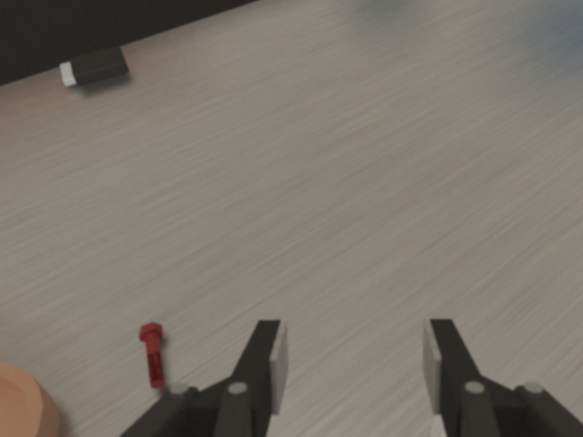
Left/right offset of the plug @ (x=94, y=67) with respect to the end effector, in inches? Left: 8.1 inches
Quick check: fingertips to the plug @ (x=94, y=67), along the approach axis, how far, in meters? 0.244 meters
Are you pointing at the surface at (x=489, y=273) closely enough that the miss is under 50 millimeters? No
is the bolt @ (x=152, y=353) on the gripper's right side No
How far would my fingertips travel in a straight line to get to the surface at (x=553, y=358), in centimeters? 10.3 centimeters
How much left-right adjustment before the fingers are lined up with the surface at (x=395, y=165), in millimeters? Right: 26 millimeters
